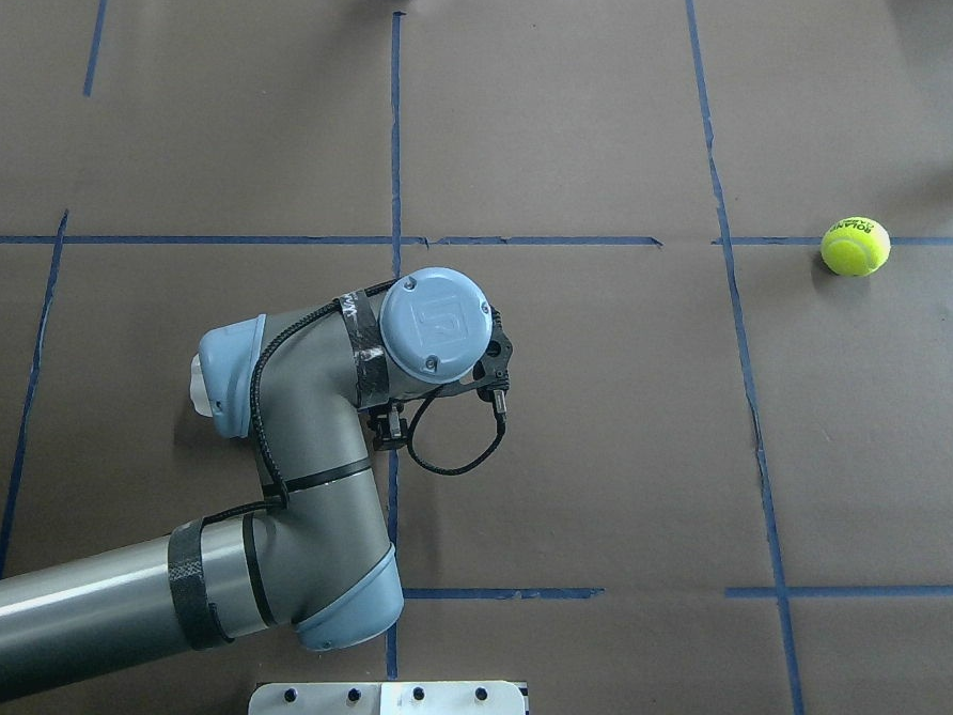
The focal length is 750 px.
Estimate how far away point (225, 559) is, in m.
0.47
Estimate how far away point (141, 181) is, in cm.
92.5
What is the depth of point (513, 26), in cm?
102.1
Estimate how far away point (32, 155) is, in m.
0.93
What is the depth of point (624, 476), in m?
0.80
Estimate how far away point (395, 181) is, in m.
0.93
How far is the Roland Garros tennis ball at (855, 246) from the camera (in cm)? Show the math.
Opposite edges: (855, 217), (855, 276)
Actual size ~ 6.6 cm
Size in pixels = 276 - 217 = 59 px
Distance = focal length * actual size / size in pixels = 750 * 6.6 / 59 = 83.9 cm
